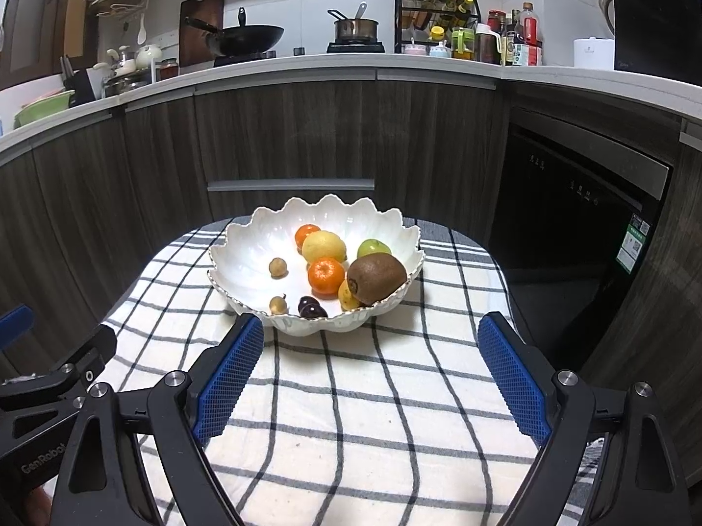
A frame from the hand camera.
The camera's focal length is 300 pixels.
Input: narrower than 5 inches, the kiwi near (377, 278)? Reply YES or NO.
Output: YES
Input: Give an estimate of the distance between the white scalloped bowl near (248, 247) and the dishwasher near (577, 208). Roughly is fine.
Output: Roughly 24 inches in a straight line.
Input: what is distance of the dishwasher near (577, 208) to the camera
Roughly is fine.
Output: I'd say 20 inches.
Input: quick check: the white scalloped bowl near (248, 247) or the kiwi near (377, 278) closer to cam?
Output: That would be the kiwi.
